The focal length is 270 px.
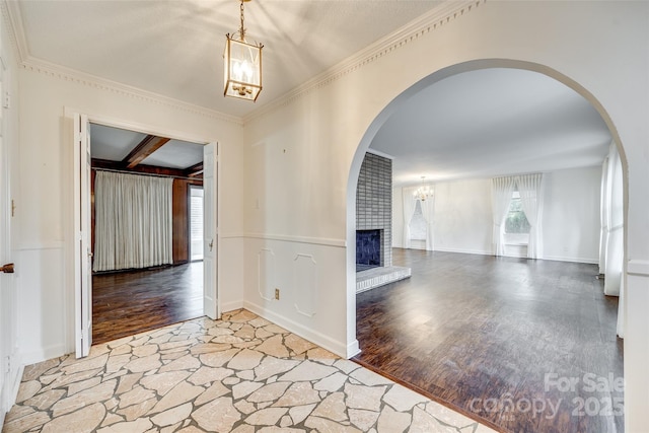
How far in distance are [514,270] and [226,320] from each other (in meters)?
6.51

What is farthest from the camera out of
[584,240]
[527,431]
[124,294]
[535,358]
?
[584,240]

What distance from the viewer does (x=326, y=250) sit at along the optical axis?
2656 mm

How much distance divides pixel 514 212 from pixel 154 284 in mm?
10073

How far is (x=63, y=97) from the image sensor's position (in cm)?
257

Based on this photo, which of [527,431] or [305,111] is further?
[305,111]

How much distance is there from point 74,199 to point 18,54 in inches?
48.2

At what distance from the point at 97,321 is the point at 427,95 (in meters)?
4.75

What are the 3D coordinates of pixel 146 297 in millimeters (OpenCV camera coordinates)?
(-2855, 1302, 4344)

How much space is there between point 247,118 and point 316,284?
2.41 m

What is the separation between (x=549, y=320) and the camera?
3.30 m

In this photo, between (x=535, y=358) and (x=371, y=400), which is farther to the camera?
(x=535, y=358)

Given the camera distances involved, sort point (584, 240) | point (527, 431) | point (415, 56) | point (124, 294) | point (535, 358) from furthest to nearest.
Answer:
point (584, 240), point (124, 294), point (535, 358), point (415, 56), point (527, 431)

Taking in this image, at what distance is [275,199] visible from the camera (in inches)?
128

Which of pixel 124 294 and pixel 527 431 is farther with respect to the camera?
pixel 124 294

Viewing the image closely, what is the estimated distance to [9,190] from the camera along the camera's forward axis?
6.01 ft

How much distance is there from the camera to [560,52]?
146cm

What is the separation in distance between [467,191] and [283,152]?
846 cm

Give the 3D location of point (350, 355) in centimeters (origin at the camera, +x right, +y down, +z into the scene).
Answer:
(23, 126, 246)

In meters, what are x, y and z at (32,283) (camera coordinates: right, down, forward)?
(-2.59, 0.59, 2.41)

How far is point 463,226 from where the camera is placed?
9.58m

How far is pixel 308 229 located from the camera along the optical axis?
2842 millimetres

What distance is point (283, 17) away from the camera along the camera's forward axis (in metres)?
1.89
